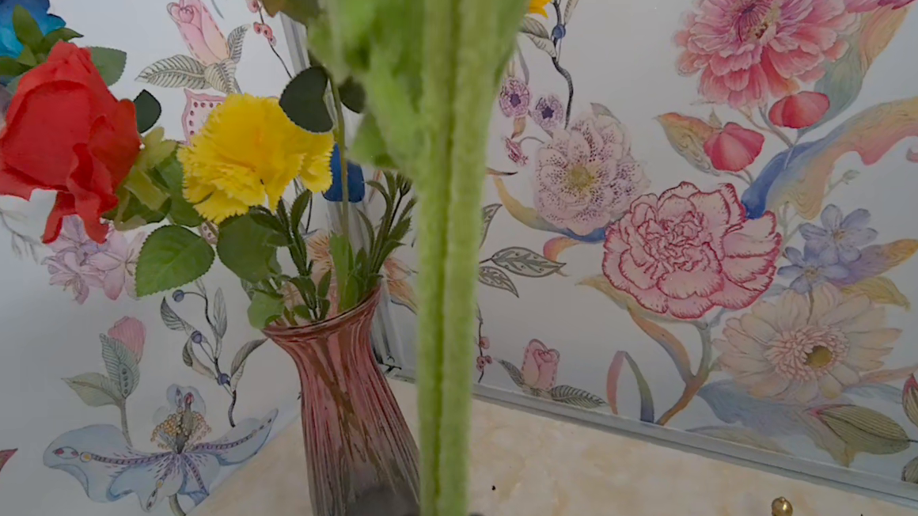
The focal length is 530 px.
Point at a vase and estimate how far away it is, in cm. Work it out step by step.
Position in the image: (361, 448)
Edges: (304, 444), (403, 417)
Size in pixels = √((403 − 304)² + (444 − 417)²) = 103 px
Actual size ≈ 8.0 cm
Distance = focal length × actual size / size in pixels = 530 × 8.0 / 103 = 41.2 cm
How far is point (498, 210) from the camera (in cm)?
60.7
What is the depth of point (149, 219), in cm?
29.6
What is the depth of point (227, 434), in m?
0.60
